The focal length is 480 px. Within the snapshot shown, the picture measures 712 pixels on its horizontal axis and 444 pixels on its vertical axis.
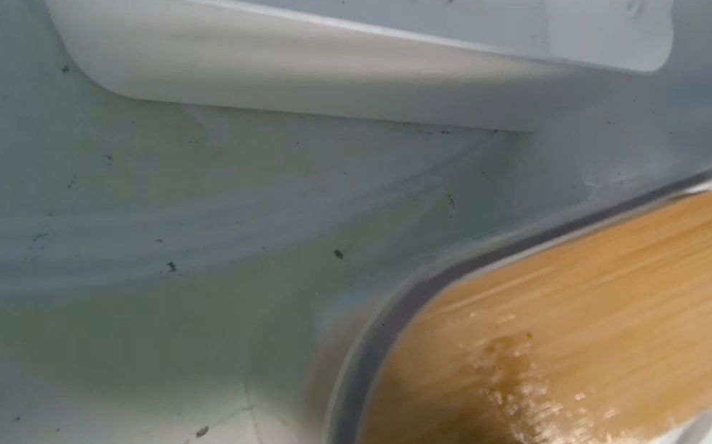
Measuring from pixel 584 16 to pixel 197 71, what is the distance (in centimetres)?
14.8

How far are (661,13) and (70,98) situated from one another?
0.185 metres

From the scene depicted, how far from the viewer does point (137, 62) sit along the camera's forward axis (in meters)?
0.131

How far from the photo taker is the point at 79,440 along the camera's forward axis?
0.141 metres

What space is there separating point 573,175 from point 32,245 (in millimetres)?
194

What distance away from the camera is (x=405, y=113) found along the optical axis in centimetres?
17.1

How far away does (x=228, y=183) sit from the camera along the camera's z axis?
0.524 feet

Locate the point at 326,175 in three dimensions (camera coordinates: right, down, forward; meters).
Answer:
(-0.009, -0.014, 0.170)

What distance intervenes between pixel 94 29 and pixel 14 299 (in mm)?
71

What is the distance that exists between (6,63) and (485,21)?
0.160 m

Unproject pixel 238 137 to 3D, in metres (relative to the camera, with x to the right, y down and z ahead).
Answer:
(-0.036, -0.025, 0.162)

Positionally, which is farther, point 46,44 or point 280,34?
point 46,44

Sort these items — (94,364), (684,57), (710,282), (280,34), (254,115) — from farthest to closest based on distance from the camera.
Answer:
(684,57)
(254,115)
(94,364)
(280,34)
(710,282)

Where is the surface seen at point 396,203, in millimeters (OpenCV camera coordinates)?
(16, -6, 176)

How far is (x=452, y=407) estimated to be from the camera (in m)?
0.071

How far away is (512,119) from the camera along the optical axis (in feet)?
0.598

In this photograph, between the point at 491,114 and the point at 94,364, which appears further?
the point at 491,114

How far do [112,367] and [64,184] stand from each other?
49 mm

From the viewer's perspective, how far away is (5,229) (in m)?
0.142

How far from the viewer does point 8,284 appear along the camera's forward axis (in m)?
0.141

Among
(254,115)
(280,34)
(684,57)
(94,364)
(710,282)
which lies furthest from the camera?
(684,57)

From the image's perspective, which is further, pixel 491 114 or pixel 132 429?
pixel 491 114

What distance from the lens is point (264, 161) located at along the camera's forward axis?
16.4cm
